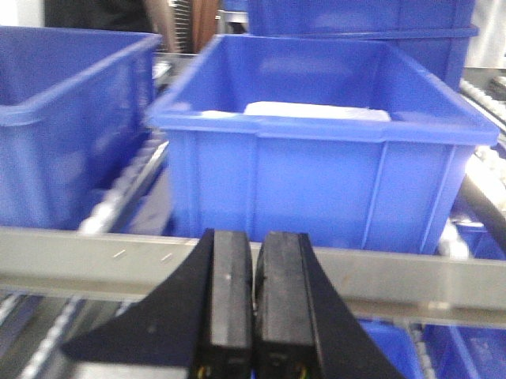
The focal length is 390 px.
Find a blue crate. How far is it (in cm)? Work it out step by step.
Position in the image: (316, 174)
Edge pixels: (163, 130), (471, 153)
Apparent span = √((471 − 163)² + (153 − 130)²) = 309 px
Actual span ≈ 32.4 cm
Depth = focal length × actual span / apparent span = 390 × 32.4 / 309 = 40.9 cm
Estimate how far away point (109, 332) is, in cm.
6.9
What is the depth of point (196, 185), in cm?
44.4
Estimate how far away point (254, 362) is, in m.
0.082
